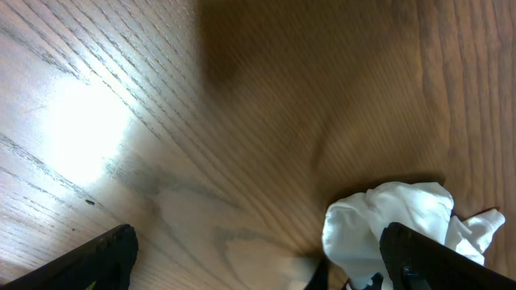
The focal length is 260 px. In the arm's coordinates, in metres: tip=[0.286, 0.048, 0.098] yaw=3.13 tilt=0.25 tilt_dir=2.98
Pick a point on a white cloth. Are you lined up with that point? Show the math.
White cloth: pixel (414, 205)
Spot straight below the gripper: (222, 121)
Gap right in the image ≈ 0.165 m
Gap up in the image ≈ -0.082 m
Image right, in the arm's axes = (cos(yaw), sin(yaw)) = (cos(3.13), sin(3.13)) = (-1.000, 0.012)
Image up, in the arm's axes = (-sin(yaw), cos(yaw)) = (-0.012, -1.000)
Move = gap right × image right + gap up × image up = 0.165 × (-1.000, 0.012) + (-0.082) × (-0.012, -1.000) = (-0.164, 0.084) m
Target = tip + move = (0.286, 0.048) + (-0.164, 0.084) = (0.122, 0.132) m
Length of the move = √((-0.164)² + 0.084²) = 0.184 m
Lined up (within 0.02 m)? 0.184 ≥ 0.02, so no
